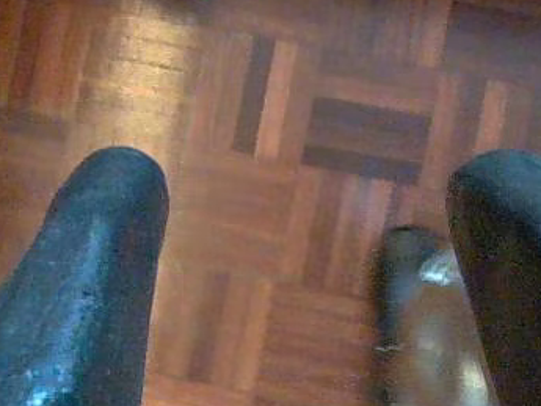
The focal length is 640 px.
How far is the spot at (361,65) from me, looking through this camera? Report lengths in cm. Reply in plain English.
The camera sees the spot at (361,65) at a depth of 66.3 centimeters.
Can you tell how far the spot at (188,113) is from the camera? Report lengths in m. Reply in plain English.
The estimated depth of the spot at (188,113) from the camera is 0.682 meters.
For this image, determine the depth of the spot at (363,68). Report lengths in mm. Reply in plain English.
The spot at (363,68) is at a depth of 664 millimeters.
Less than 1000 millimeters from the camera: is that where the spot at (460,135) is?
Yep
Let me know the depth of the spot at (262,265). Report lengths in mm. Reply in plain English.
The distance between the lens and the spot at (262,265) is 695 millimeters.
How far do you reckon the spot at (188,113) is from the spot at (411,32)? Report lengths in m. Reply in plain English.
The segment joining the spot at (188,113) and the spot at (411,32) has a length of 0.253 meters.
